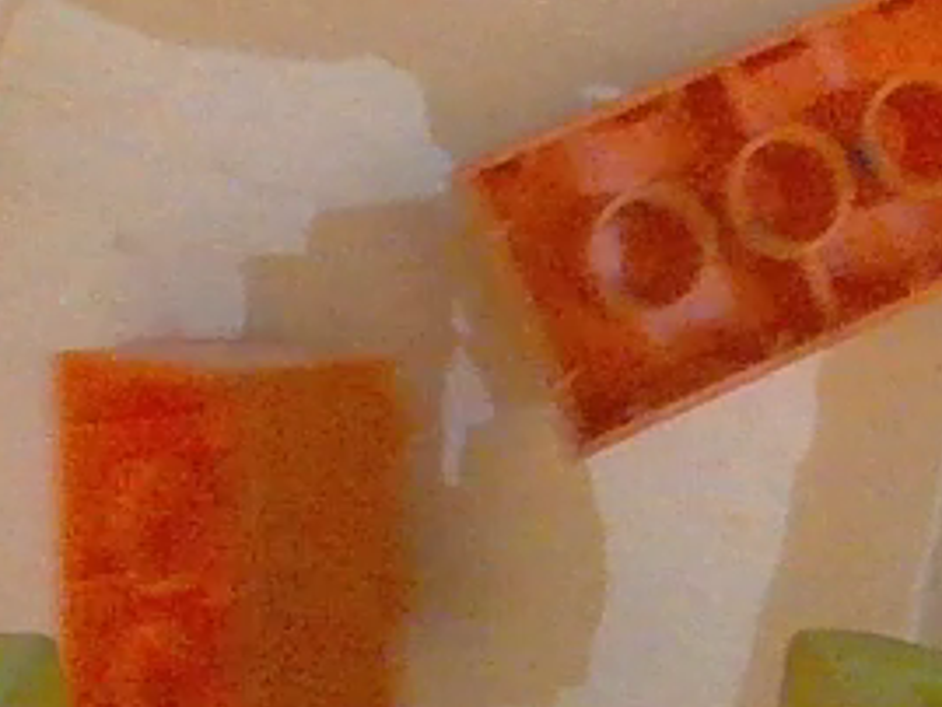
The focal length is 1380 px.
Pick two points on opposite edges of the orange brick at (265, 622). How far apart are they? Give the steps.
Physical span ≈ 3.2 cm
Opposite edges: (64, 628), (400, 619)
Span in pixels = sqrt((400 - 64)^2 + (628 - 619)^2) = 336 px
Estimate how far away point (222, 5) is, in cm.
16.2
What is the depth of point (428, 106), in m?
0.162
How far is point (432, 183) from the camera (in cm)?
16.2
